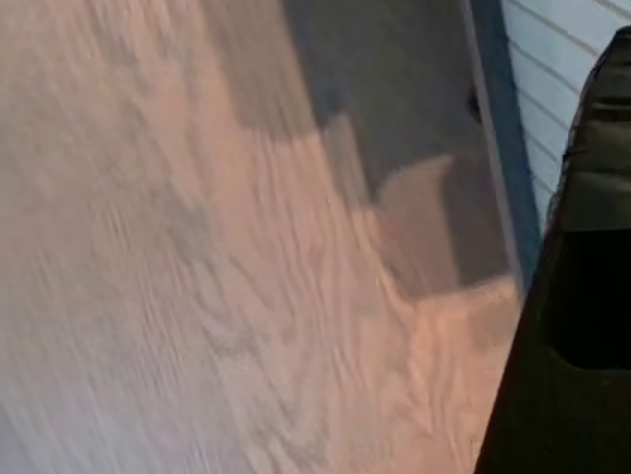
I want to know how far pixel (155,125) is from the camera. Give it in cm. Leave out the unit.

65.6

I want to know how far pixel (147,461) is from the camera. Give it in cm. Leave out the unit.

77.1

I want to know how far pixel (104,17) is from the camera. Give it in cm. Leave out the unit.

61.8

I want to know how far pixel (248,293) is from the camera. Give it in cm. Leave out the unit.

72.9

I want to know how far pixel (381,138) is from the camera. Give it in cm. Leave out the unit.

69.6

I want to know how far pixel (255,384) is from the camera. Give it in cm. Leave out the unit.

76.6

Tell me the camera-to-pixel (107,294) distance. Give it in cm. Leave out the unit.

70.3

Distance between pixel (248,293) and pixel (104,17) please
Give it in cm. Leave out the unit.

21.9

